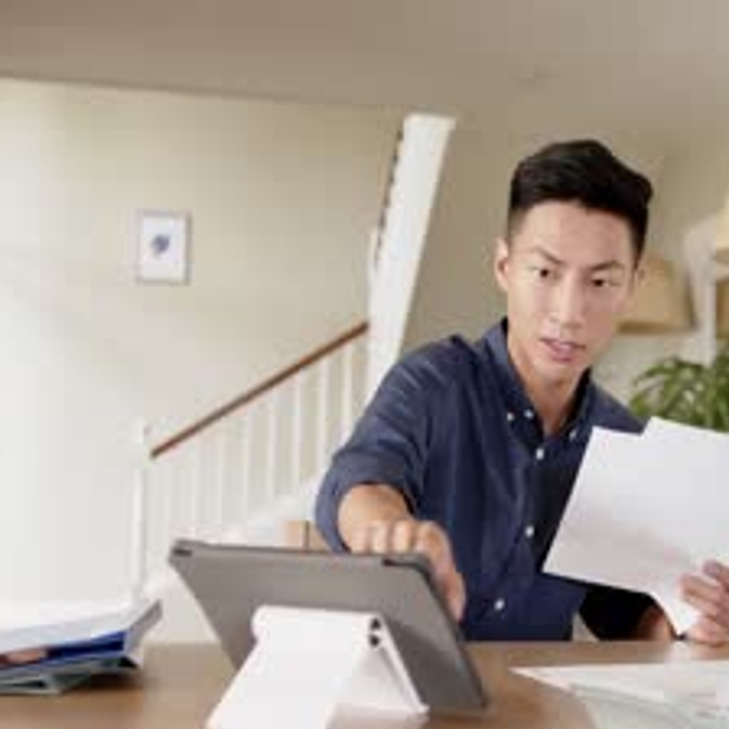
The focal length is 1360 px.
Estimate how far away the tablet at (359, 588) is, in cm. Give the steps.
Edges: (169, 552), (486, 706)
Physical size ≈ 26.8 cm
Size in the image = √((486 − 169)² + (706 − 552)²) = 352 px
Distance = focal length × physical size / size in the image = 1360 × 26.8 / 352 = 103.5 cm
